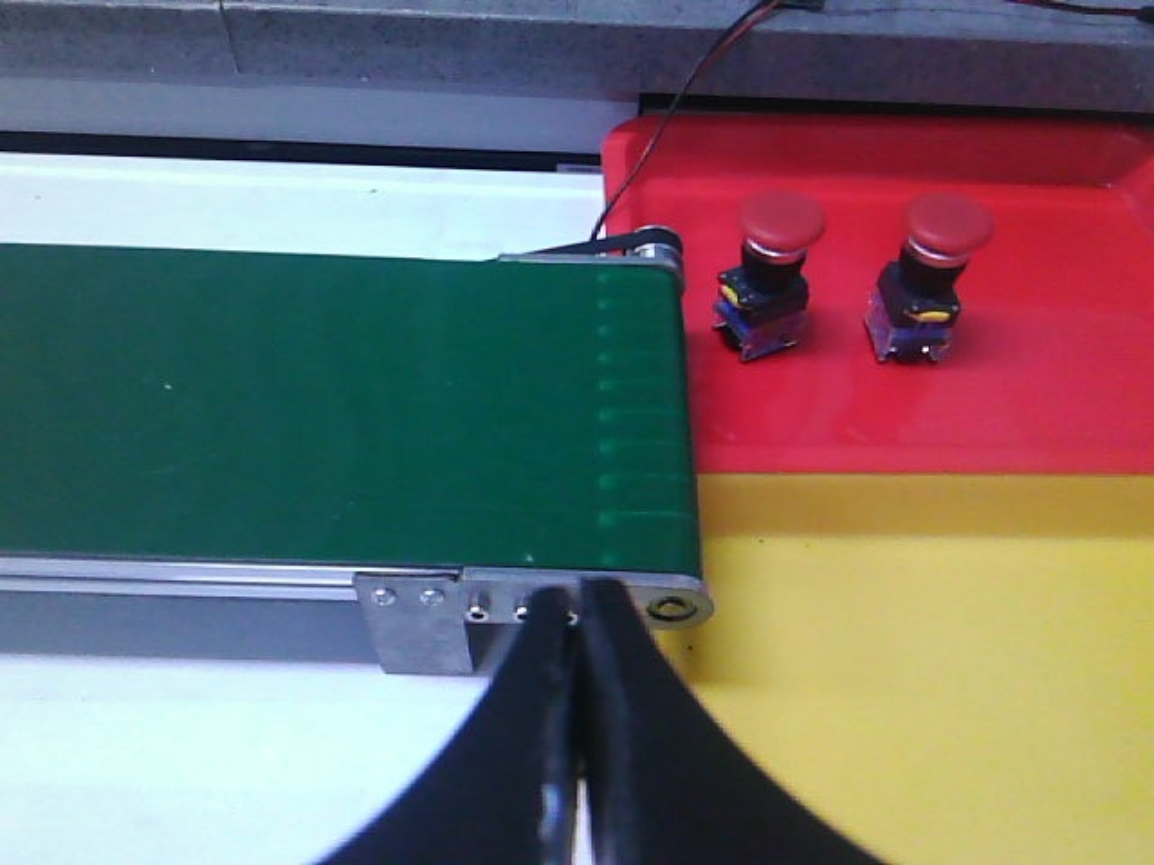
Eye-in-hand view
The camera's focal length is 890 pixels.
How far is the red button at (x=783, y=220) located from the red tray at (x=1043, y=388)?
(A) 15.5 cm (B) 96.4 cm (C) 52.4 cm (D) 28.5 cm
(A) 15.5 cm
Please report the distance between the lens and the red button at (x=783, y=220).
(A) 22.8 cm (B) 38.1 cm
(B) 38.1 cm
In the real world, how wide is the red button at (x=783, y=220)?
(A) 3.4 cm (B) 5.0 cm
(A) 3.4 cm
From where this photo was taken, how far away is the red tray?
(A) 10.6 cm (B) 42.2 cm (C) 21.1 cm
(B) 42.2 cm
